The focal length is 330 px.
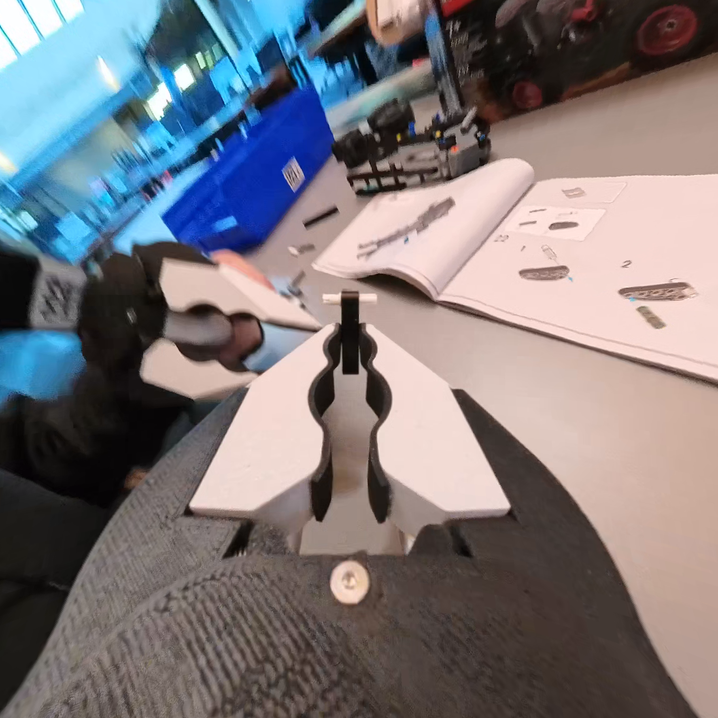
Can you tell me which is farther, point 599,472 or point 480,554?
point 599,472

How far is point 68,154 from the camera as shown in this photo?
14.789ft

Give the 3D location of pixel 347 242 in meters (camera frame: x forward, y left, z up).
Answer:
(0.362, 0.014, 0.131)

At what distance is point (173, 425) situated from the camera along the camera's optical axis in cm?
33.7

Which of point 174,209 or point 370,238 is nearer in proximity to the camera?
point 370,238

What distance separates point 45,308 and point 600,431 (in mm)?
287

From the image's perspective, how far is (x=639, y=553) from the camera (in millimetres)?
117

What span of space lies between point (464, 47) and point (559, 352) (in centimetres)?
32.3

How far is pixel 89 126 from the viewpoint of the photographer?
4.512 meters

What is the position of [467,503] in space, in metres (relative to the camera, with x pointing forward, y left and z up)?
(0.066, -0.021, -0.028)

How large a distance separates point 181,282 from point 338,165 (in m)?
0.463

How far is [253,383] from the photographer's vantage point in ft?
0.313

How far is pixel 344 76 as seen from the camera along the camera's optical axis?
466.7cm

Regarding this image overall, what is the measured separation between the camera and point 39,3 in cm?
385.9

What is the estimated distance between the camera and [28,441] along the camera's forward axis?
0.976 ft

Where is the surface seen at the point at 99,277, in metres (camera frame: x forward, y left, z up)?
(0.195, 0.161, 0.051)

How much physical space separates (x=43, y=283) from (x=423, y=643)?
237 mm

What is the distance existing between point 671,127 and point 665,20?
3.74 inches

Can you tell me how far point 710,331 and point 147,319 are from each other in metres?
0.279

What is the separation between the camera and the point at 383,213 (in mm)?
357

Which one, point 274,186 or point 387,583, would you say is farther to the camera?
point 274,186

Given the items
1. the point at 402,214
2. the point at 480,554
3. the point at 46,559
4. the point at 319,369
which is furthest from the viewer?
the point at 402,214

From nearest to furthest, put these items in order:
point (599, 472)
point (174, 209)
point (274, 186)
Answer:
1. point (599, 472)
2. point (274, 186)
3. point (174, 209)
